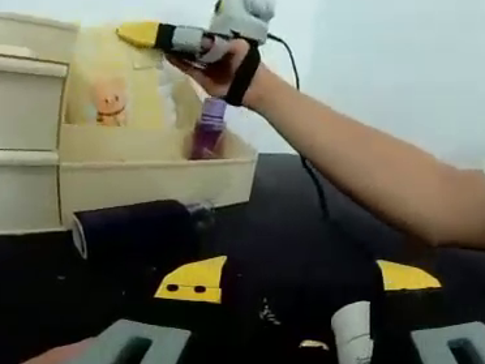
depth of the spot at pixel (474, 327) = 1.9 inches
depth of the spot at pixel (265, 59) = 22.1 inches
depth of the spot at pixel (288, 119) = 11.2 inches
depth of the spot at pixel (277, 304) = 6.2 inches
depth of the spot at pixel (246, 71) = 11.2 inches
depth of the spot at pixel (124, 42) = 9.2 inches
